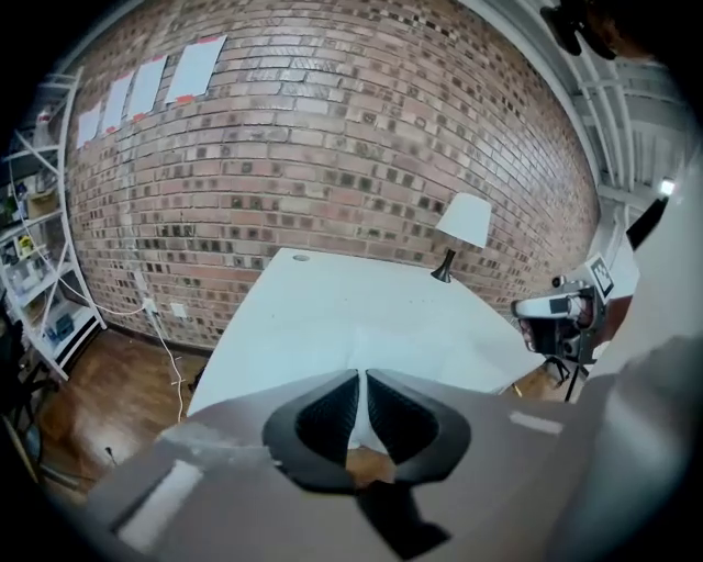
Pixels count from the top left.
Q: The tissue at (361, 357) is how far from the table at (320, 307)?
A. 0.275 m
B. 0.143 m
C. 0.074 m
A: B
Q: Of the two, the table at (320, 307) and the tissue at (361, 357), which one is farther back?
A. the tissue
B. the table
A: B
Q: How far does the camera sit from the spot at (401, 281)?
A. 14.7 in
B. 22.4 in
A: B
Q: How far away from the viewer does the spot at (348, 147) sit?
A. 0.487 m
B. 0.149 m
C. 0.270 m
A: A
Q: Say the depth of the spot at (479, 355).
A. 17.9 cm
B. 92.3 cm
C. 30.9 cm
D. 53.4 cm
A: C
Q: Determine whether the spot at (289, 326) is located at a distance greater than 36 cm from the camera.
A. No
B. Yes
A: A
